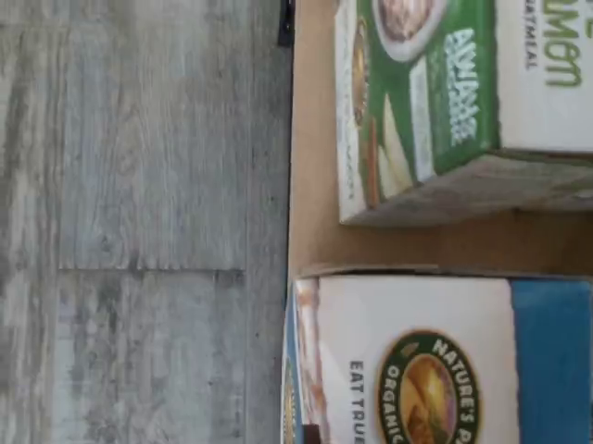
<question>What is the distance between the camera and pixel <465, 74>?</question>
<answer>About 14.5 cm</answer>
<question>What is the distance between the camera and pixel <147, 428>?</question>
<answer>About 39.5 cm</answer>
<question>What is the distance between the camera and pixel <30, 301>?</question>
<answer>About 39.6 cm</answer>
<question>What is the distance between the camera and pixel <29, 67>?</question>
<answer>About 41.2 cm</answer>
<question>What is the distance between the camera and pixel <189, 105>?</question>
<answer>About 41.8 cm</answer>
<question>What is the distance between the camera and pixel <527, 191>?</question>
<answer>About 18.5 cm</answer>
